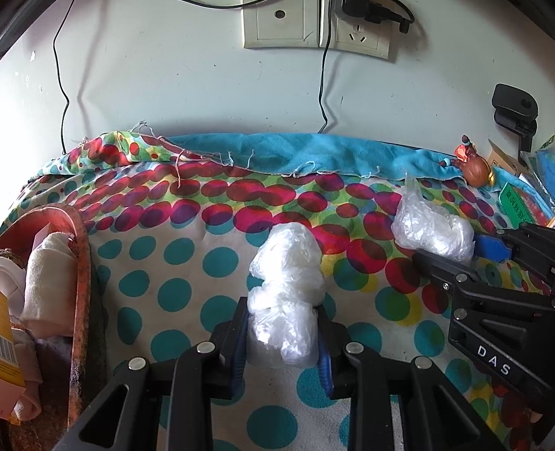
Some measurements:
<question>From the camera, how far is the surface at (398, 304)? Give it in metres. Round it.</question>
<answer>about 0.13 m</answer>
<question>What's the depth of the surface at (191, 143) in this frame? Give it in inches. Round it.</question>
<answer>about 10 in</answer>
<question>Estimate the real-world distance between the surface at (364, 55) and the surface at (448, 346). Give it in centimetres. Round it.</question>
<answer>about 30 cm</answer>
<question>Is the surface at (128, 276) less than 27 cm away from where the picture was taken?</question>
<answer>yes</answer>
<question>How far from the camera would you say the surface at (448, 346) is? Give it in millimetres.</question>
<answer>about 100 mm</answer>
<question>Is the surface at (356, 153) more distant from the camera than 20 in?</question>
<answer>no</answer>
